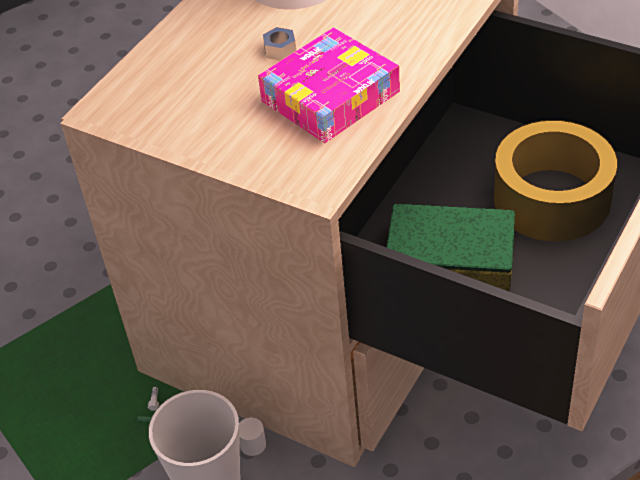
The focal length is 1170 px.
Who's closer to the camera, the box located at (329, 84) or point (268, 389)? -> box located at (329, 84)
Find the distance between the sponge located at (457, 239) and the camera. Answer in cm. No need to be exact. Digits only. -> 99
Checking: how far is the nut located at (279, 43) from my camera right now (cm)? No need to be exact. Digits only. -> 99
How far would I have to move to get from the nut located at (279, 43) to the box located at (329, 84) in a straight line (cm)? No need to be exact. Digits only. -> 10
Work out how far point (386, 162) is from the camera's viewpoint. Answer in cm. No need to be exact. Digits only. -> 105
Tell me how far into the scene point (371, 382) sits, measured from the camera. Answer in cm. No need to be exact. Digits only. -> 101
